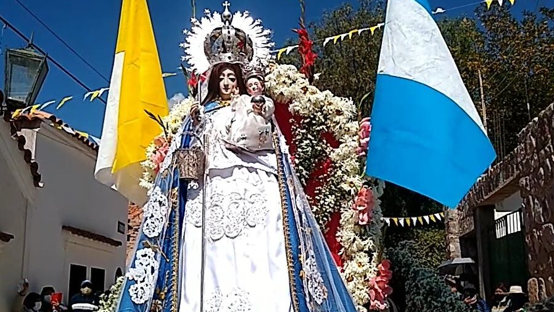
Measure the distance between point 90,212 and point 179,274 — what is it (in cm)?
807

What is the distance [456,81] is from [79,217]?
781 cm

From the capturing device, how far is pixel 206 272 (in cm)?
374

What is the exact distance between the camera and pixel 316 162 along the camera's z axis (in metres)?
5.44

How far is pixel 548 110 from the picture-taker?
626cm

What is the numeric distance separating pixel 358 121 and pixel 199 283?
94.2 inches

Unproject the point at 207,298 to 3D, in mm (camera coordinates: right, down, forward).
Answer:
(-365, 750, 3636)

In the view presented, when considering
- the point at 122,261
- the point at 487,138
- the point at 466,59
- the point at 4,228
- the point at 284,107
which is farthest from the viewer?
the point at 466,59

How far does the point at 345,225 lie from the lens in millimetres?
5183

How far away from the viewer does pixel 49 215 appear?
31.4ft

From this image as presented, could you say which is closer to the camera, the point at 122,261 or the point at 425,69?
the point at 425,69

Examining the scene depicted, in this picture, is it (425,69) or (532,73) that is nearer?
(425,69)

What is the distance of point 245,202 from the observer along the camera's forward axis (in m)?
3.87

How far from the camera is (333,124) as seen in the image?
547 centimetres

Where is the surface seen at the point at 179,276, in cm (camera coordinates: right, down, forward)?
(-54, 67, 382)

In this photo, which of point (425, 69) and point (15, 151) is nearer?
point (425, 69)

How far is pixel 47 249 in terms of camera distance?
944 cm

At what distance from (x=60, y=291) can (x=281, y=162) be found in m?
6.85

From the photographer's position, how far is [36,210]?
29.7ft

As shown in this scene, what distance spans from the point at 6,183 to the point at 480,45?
1213 cm

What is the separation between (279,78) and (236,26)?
3.30 ft

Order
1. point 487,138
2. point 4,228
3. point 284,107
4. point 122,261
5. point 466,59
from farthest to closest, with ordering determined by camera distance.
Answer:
point 466,59 → point 122,261 → point 4,228 → point 284,107 → point 487,138

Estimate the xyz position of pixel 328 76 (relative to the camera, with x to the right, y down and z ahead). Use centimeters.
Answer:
(112, -171, 1513)
